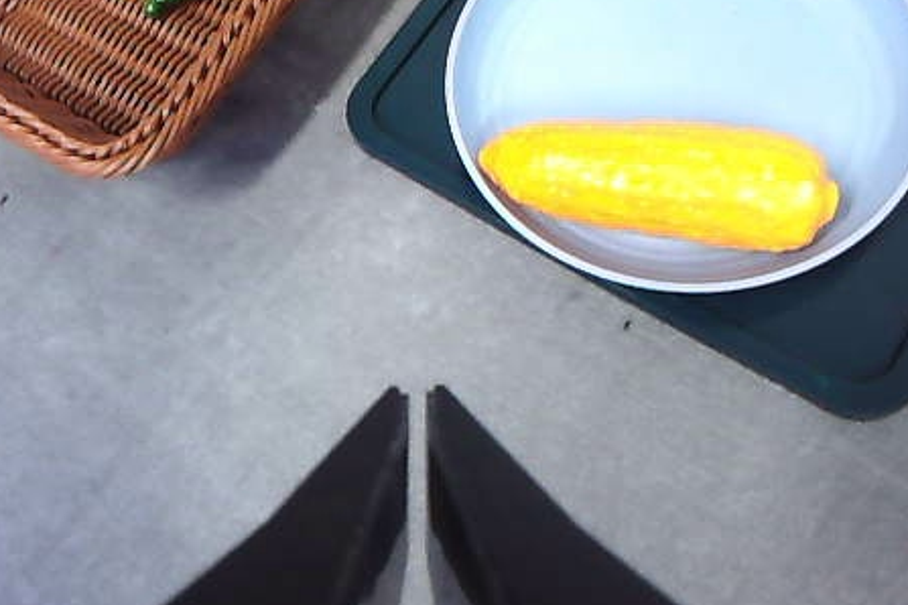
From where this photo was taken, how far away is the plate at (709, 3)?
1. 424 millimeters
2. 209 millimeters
1. 424 millimeters
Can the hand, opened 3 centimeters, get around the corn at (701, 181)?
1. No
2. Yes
1. No
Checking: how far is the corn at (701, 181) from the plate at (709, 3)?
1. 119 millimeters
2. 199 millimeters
1. 119 millimeters
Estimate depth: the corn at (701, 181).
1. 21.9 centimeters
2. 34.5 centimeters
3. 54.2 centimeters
2. 34.5 centimeters
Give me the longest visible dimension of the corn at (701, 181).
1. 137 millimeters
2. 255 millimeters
1. 137 millimeters
